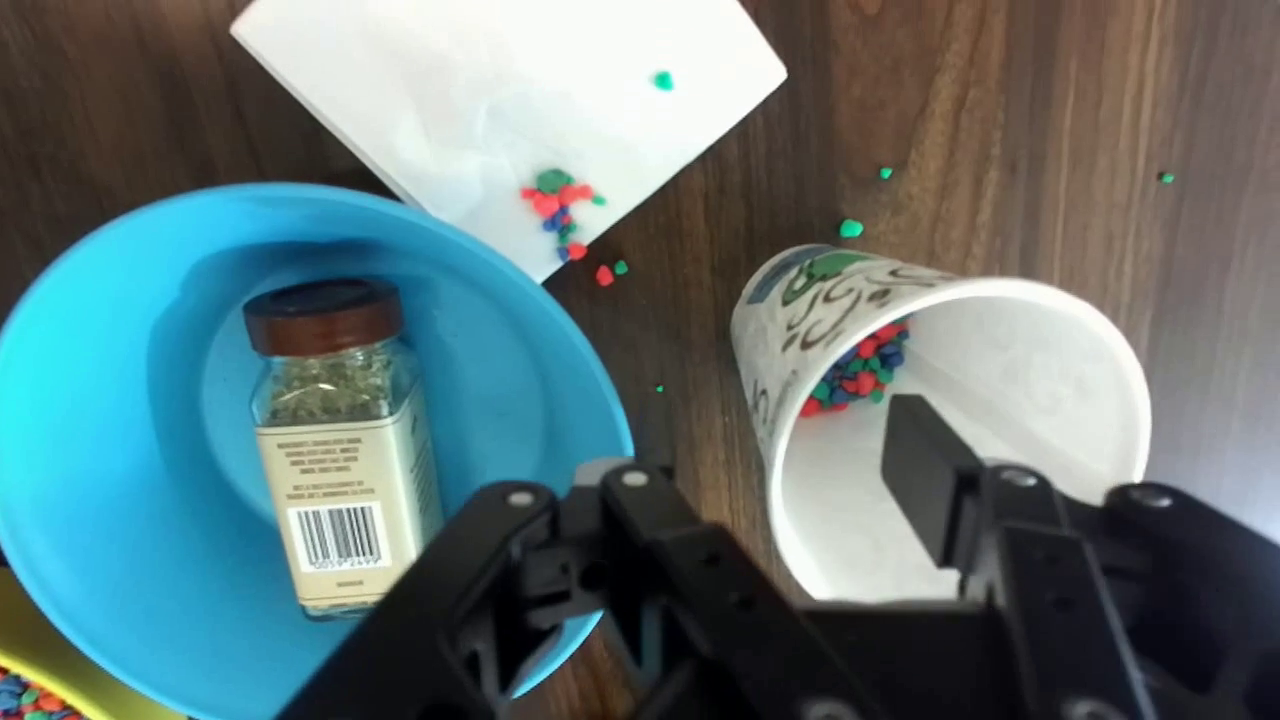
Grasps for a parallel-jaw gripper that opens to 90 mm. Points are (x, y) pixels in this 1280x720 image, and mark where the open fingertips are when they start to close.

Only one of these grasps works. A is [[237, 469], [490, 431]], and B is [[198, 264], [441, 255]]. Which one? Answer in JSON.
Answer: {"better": "A", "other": "off_balance"}

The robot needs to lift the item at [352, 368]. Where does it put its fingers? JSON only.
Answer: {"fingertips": [[253, 454], [472, 428]]}

